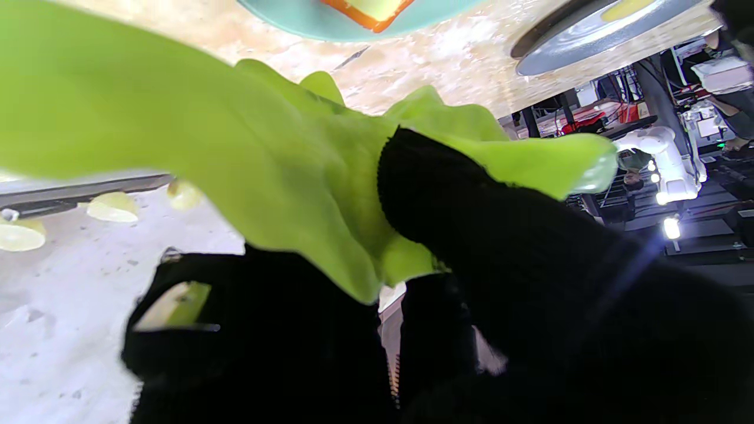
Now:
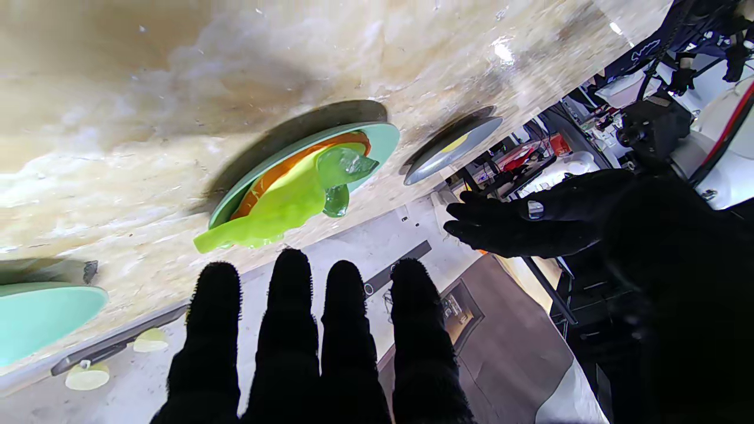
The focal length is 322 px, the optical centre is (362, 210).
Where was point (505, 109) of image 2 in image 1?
out of view
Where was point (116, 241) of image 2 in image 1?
out of view
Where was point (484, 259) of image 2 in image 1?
hidden
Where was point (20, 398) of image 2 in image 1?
out of view
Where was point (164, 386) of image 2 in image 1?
[124, 270]
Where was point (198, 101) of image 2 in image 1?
out of view
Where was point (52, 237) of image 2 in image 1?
out of view
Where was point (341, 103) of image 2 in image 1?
out of view
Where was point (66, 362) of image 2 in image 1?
out of view
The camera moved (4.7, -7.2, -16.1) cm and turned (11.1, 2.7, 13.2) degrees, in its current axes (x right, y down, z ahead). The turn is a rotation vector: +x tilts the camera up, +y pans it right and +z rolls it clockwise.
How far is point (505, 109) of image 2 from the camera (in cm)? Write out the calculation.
In image 1: out of view, so can't triangulate
Depth ≈ 51.8 cm
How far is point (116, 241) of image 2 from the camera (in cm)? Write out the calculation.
In image 1: out of view, so can't triangulate
Depth ≈ 23.2 cm
